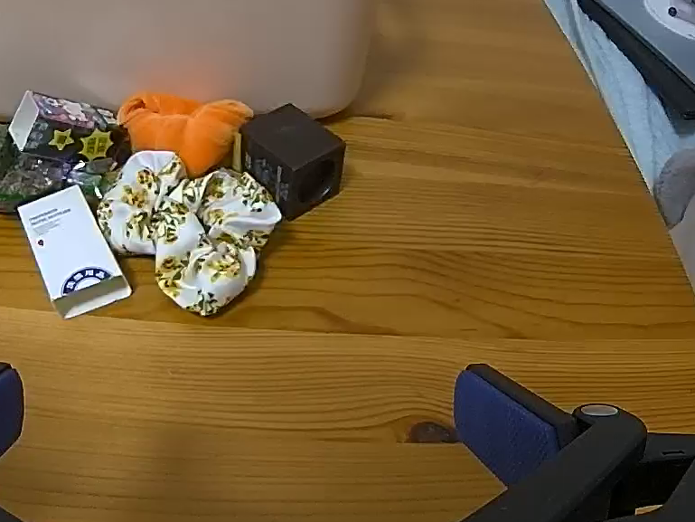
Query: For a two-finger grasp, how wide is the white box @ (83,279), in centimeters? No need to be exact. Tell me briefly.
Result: For the white box @ (83,279), the width is 3 cm.
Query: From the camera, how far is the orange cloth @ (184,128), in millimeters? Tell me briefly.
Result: The orange cloth @ (184,128) lies at roughly 319 mm from the camera.
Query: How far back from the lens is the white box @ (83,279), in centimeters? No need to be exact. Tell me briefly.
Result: From the lens, the white box @ (83,279) is about 27 cm away.
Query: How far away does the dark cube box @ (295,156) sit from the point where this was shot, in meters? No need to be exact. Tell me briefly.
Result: From the viewpoint of this photo, the dark cube box @ (295,156) is 0.30 m away.
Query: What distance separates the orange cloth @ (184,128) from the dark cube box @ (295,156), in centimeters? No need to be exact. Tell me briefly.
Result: Straight-line distance, the orange cloth @ (184,128) to the dark cube box @ (295,156): 6 cm.
